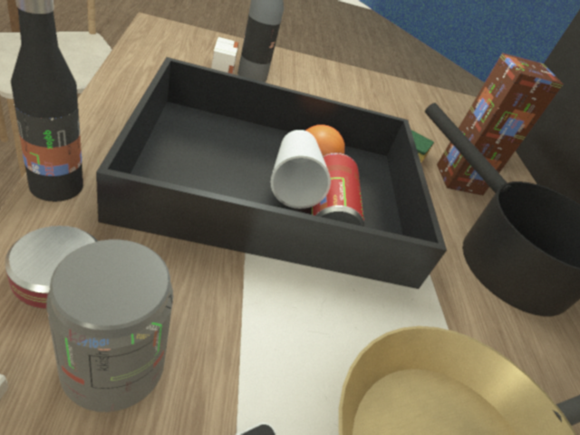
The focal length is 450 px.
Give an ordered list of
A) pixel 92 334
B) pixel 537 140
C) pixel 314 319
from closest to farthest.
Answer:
pixel 92 334, pixel 314 319, pixel 537 140

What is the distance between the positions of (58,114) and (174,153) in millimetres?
199

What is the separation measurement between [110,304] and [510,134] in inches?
25.01

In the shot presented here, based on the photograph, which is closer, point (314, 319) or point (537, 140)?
point (314, 319)

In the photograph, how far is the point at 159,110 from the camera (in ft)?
2.24

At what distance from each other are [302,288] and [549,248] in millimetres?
420

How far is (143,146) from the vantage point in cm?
63.0

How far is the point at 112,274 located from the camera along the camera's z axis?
1.070 feet

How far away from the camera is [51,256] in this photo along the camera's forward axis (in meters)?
0.43

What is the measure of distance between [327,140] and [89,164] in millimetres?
326

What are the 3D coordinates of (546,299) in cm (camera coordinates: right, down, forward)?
(32.7, 10.4, 57.5)

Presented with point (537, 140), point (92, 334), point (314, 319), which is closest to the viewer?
point (92, 334)

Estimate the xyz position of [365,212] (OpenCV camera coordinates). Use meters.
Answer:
(0.110, -0.007, 0.656)

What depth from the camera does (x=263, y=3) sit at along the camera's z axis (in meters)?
0.77

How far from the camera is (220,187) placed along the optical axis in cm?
61.5

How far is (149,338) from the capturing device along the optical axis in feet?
1.06

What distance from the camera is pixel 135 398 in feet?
1.23

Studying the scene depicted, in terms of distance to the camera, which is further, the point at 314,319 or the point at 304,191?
the point at 304,191

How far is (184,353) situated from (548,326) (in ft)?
1.53

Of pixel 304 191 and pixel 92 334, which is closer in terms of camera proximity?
pixel 92 334

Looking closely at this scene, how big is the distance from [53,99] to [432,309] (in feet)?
1.58

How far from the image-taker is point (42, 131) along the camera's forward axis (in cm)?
46.1

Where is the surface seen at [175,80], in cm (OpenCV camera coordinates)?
(-18.1, -21.7, 70.9)
